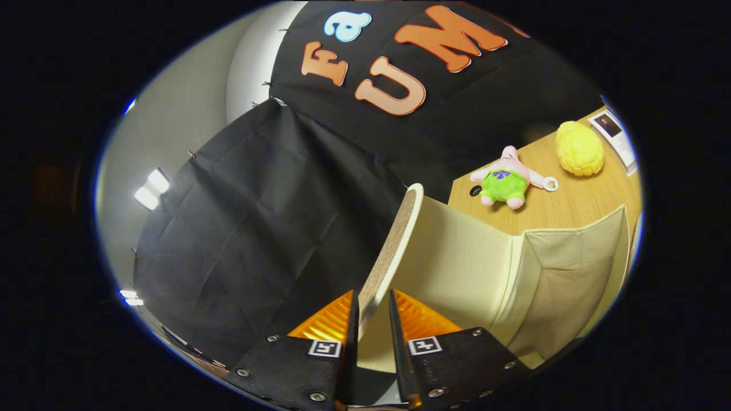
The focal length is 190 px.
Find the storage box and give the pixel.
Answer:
(548, 274)

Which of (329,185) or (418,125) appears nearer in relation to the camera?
(418,125)

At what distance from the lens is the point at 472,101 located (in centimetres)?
50.7

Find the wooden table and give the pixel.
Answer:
(577, 200)

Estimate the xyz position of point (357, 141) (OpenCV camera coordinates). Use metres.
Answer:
(-0.081, -0.481, 1.030)

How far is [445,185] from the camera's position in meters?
0.992

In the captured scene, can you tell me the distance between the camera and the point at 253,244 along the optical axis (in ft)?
2.263

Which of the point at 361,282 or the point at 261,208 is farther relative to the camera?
the point at 361,282

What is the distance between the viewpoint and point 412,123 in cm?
75.1

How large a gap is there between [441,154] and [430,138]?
10.6 centimetres

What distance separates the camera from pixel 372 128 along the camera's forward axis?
892 mm

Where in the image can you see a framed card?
(614, 134)

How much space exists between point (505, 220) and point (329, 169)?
831 mm

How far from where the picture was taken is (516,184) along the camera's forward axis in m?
0.366

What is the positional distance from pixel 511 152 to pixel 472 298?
56.0 centimetres

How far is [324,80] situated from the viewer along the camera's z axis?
0.703 meters

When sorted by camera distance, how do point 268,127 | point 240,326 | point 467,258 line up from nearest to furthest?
point 467,258, point 240,326, point 268,127

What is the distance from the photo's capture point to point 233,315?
1.780 ft

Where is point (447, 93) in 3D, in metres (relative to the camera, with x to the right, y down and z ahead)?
(0.293, -0.527, 0.531)

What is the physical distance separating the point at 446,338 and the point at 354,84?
97.9 cm

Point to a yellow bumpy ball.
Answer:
(579, 148)
